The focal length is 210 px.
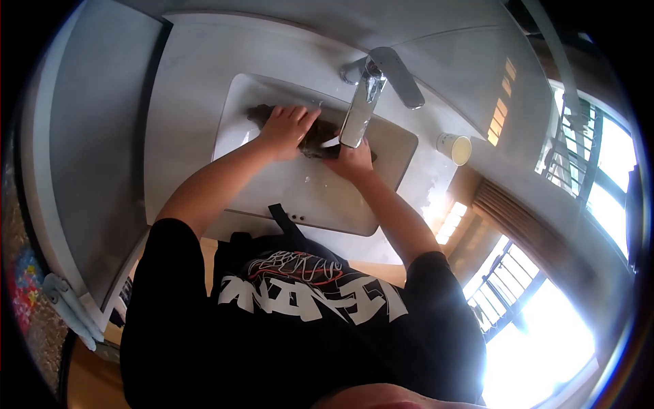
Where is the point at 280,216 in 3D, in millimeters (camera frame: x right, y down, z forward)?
(-91, -3, 463)

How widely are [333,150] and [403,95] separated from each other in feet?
0.75

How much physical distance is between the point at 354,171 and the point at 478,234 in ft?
7.38

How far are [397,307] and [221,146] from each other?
1.439 feet

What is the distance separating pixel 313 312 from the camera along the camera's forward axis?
213mm

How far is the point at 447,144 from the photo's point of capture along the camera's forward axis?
39.9cm

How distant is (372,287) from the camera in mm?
270

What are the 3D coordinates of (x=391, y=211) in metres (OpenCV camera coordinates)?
(0.138, -0.012, 0.396)

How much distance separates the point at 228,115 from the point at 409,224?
0.42m

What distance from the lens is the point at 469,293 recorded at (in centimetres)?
178.4

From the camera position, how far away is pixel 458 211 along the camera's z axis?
5.596ft

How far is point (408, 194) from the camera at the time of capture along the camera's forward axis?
0.52m

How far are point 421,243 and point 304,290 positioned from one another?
0.794 ft

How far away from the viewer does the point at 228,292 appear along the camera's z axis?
20.8cm

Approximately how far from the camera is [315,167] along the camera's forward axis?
0.58m

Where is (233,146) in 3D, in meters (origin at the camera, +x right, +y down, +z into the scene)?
(-0.201, -0.164, 0.431)

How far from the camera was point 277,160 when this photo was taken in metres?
0.41
